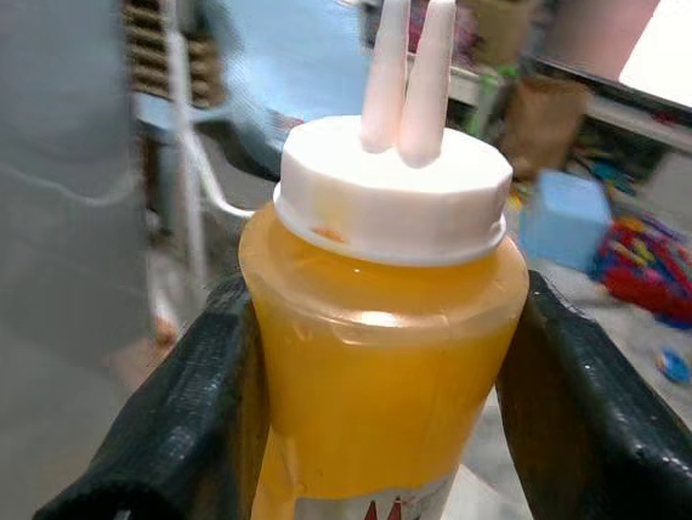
camera to the yellow sauce bottle at <379, 378> distance pls
Give it in metres. Leave out the unit.
=> 0.068
Estimate the camera's range to the spot at <447, 157>. Give it in metres. Leave out the unit.
=> 0.071
Is the spot at <459, 184> in excess of 0.2m from the lens? Reply YES or NO.
=> NO.
At what distance from the camera does the spot at <270, 312> appear? Give it in metres. Leave out the unit.
=> 0.071
Is it the case that the spot at <293, 374> lies farther from the camera than the spot at <208, 153>? Reply YES or NO.
=> NO.
